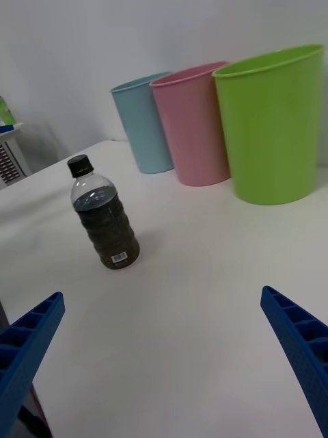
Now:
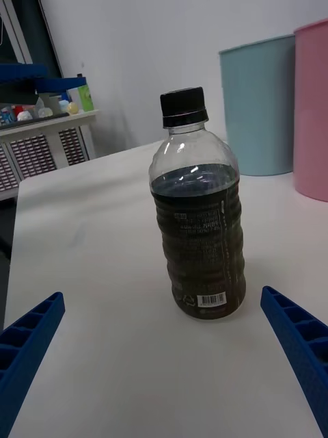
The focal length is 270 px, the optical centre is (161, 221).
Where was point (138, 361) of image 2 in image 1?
[86, 296]
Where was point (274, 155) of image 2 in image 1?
[163, 158]
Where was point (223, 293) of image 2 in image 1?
[124, 252]
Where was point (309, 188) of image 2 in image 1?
[183, 179]
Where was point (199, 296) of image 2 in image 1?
[112, 257]
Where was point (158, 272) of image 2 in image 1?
[93, 252]
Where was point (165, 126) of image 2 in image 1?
[73, 177]
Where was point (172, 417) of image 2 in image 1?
[105, 311]
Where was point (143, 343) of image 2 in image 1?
[88, 288]
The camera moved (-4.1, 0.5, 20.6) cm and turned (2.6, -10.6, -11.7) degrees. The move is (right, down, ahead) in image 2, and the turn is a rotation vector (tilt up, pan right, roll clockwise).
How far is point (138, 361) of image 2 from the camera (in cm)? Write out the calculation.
Same point in image 1: (86, 296)
Lens distortion: small
Corrected for the turn = (86, 296) rotated by (-2.6, 10.6, 11.7) degrees = (122, 295)
Shift in y = 295 − 361 = -66 px
Pixels from centre = 295 − 221 = 74 px
Depth = (focal length × move down − pixels from centre × move ahead) ÷ shift = (270 × 0.5 − 74 × 20.6) ÷ (-66) = (135 − 1524.4) ÷ (-66) = -1389.4 ÷ (-66) = 21.1 cm
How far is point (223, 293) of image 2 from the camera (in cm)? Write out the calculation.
Same point in image 1: (124, 252)
Lens distortion: small
Corrected for the turn = (124, 252) rotated by (-2.6, 10.6, 11.7) degrees = (167, 261)
Shift in x = 167 − 223 = -56 px
Pixels from centre = 167 − 161 = 6 px
Depth = (focal length × move right − pixels from centre × move ahead) ÷ shift = (270 × (-4.1) − 6 × 20.6) ÷ (-56) = (-1107 − 123.6) ÷ (-56) = -1230.6 ÷ (-56) = 22.0 cm
